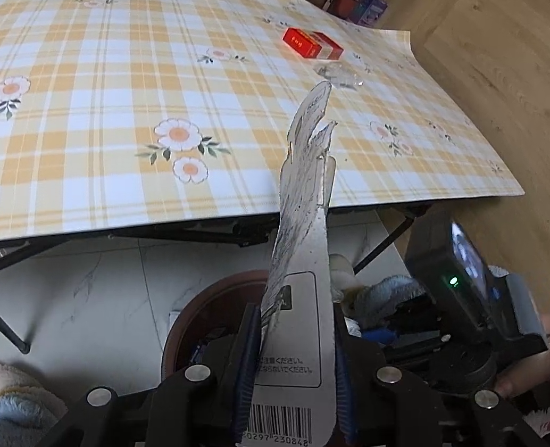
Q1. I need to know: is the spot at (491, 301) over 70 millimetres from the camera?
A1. yes

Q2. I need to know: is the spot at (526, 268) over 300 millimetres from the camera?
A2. yes

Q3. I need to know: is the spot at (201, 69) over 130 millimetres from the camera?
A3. yes

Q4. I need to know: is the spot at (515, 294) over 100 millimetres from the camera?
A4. yes

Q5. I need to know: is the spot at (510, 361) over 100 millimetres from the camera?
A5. yes

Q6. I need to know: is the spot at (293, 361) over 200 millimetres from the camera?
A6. no

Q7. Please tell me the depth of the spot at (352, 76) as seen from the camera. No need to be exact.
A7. 479 millimetres

